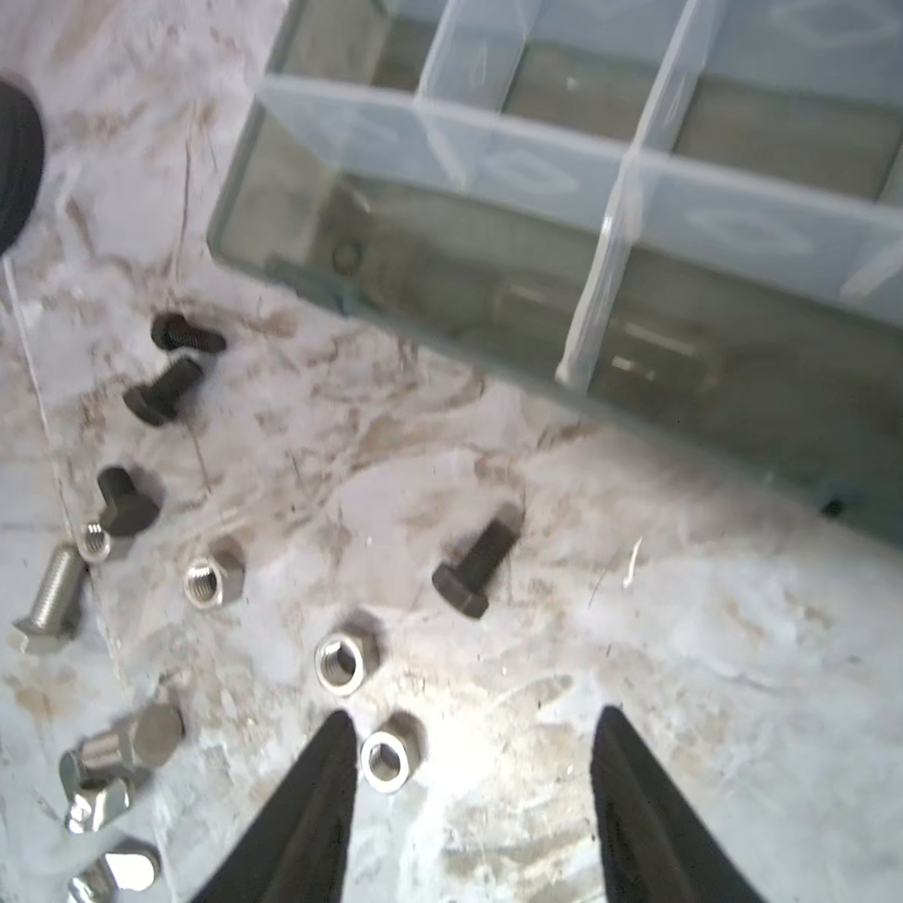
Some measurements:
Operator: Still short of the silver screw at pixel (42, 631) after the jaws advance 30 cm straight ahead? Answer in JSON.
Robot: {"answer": false}
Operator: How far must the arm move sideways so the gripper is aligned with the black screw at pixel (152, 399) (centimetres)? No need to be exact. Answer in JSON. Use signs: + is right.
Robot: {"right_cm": -16}
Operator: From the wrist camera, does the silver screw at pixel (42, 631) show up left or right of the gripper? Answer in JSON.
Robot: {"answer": "left"}
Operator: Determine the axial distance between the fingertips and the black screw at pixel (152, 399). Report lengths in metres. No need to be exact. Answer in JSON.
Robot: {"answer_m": 0.16}
